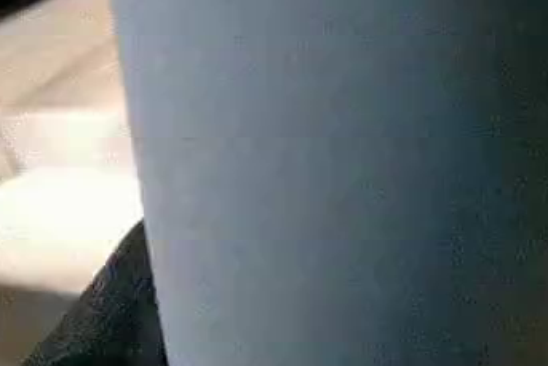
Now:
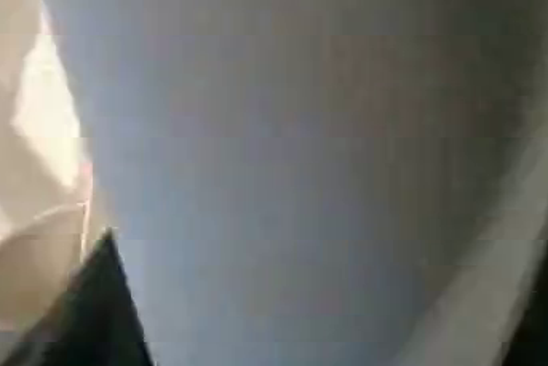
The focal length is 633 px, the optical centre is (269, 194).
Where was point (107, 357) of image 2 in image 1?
on the gripper
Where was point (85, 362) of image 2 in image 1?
on the gripper
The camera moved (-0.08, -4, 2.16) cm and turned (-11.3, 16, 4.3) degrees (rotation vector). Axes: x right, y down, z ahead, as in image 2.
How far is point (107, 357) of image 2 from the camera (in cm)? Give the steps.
In image 1: it moves with the camera, so can't triangulate
Estimated depth ~ 6.6 cm
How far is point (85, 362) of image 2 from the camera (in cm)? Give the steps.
In image 1: it moves with the camera, so can't triangulate
Estimated depth ~ 6.4 cm
